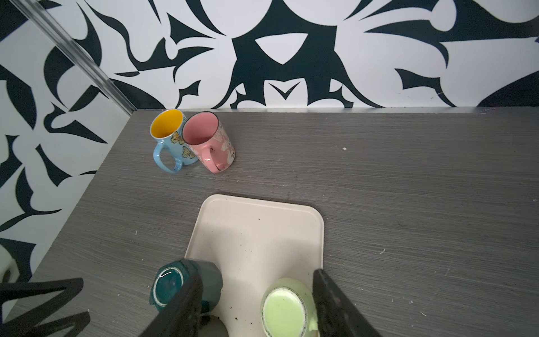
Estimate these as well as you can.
For horizontal centring in the image, the teal handle has to move to the right.
The vertical direction in the picture that takes the light green ceramic mug @ x=287, y=305 to the teal handle is up.
Toward the light green ceramic mug @ x=287, y=305, the pink mug @ x=210, y=145 must move in the image in this vertical direction: down.
For the light green ceramic mug @ x=287, y=305 to line up with the gripper, a person would need to move it in this view to the left.
the light green ceramic mug @ x=287, y=305 is the destination; in depth from the camera, the pink mug @ x=210, y=145 goes closer
Looking at the pink mug @ x=210, y=145, you'd find the gripper off to the right in this shot.
the depth move for the light green ceramic mug @ x=287, y=305 to reach the teal handle, relative to the camera, is farther
